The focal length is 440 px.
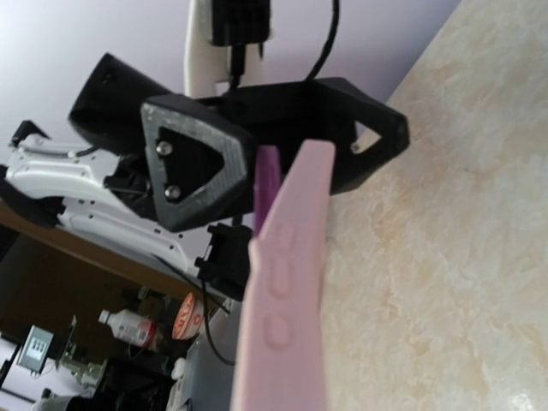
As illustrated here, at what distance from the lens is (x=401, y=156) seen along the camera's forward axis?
20.40 inches

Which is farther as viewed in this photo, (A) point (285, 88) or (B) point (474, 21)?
(B) point (474, 21)

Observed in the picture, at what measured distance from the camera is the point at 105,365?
3215 millimetres

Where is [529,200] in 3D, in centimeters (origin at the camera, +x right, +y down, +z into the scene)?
(19.9, -0.4, 30.4)

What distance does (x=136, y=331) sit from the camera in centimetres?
100.3

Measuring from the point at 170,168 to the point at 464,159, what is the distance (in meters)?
0.31

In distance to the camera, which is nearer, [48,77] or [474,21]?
[474,21]

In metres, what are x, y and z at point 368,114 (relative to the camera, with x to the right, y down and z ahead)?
(0.047, -0.044, 0.203)

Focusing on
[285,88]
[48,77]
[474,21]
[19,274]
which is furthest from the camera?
[19,274]

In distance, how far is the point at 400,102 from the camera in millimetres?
583

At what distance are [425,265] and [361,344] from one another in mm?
106

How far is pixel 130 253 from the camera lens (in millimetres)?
837

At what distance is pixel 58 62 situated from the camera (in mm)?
641

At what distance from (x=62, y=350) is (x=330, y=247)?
3.40 meters

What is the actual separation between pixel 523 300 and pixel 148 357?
366.2cm

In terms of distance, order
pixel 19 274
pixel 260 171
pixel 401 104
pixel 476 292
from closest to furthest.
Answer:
pixel 260 171, pixel 476 292, pixel 401 104, pixel 19 274

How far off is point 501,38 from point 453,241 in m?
0.23

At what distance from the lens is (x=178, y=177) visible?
20.3 cm

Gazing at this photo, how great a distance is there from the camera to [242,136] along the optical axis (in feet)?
0.50

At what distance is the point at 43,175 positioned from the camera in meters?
0.42

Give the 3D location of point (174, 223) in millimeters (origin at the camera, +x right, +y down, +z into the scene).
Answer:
(-45, 8, 202)

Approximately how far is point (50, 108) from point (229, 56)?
589mm

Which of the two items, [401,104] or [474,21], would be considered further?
[401,104]
